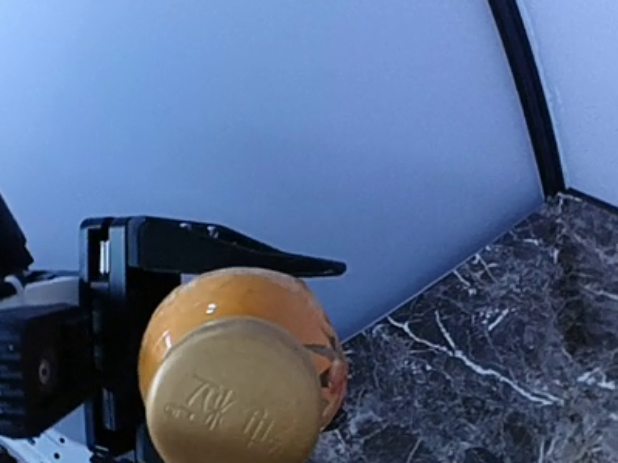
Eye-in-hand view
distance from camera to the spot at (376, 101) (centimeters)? About 68.0cm
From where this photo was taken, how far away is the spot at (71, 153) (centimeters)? About 56.4cm
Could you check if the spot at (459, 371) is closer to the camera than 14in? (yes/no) No
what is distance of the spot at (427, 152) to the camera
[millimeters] About 735mm
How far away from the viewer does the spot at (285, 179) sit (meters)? About 0.671m
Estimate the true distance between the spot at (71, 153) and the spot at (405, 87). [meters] About 0.436m
